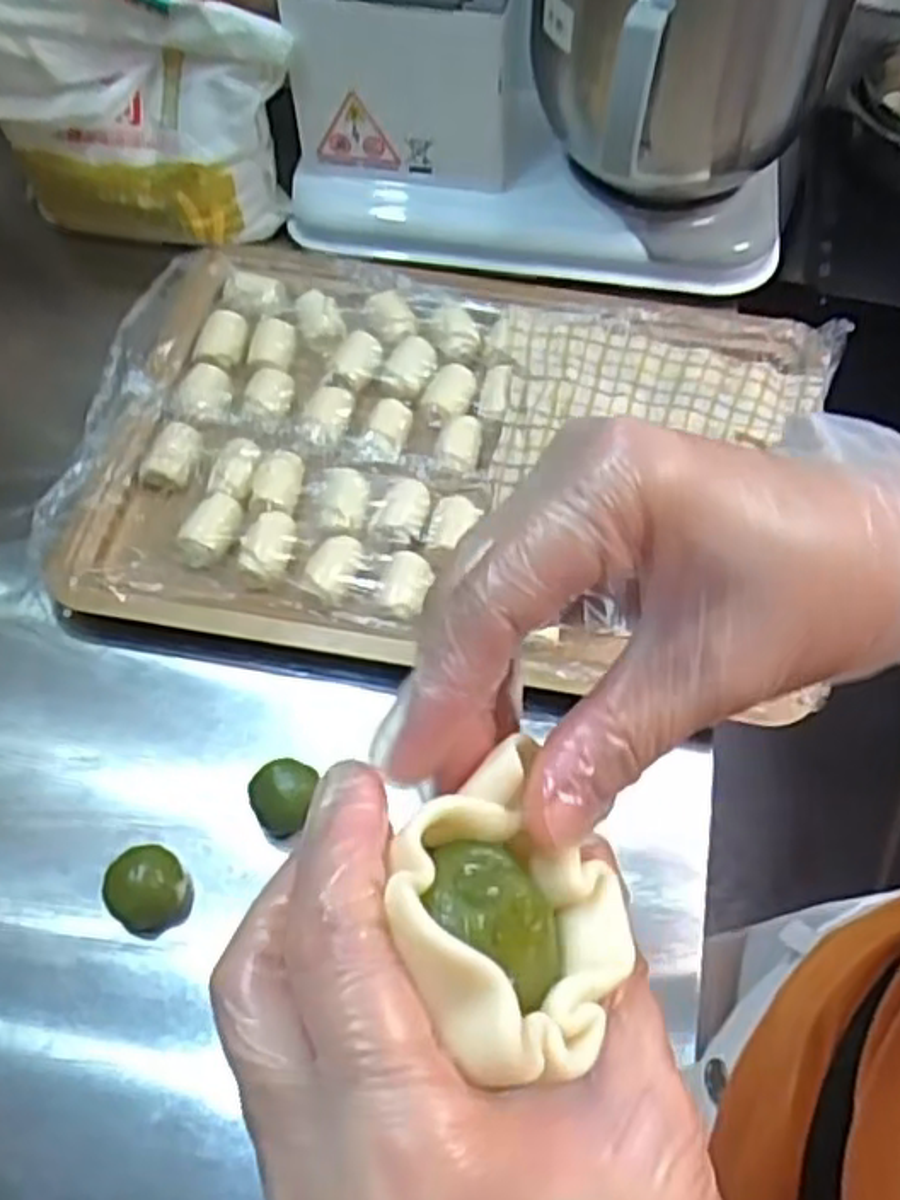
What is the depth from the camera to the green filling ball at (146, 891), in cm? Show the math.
Edge pixels: (147, 843), (147, 939)
Real span parallel to the image plane ≈ 5.0 cm
Apparent span = 939 - 843 = 96 px
Focal length ≈ 990 px
Distance = focal length · real span / apparent span = 990 · 5.0 / 96 = 51.6 cm
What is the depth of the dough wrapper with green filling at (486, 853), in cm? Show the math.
Edge pixels: (425, 803), (595, 1064)
Real span parallel to the image plane ≈ 5.7 cm
Apparent span = √((595 - 425)² + (1064 - 803)²) = 311 px
Distance = focal length · real span / apparent span = 990 · 5.7 / 311 = 18.1 cm
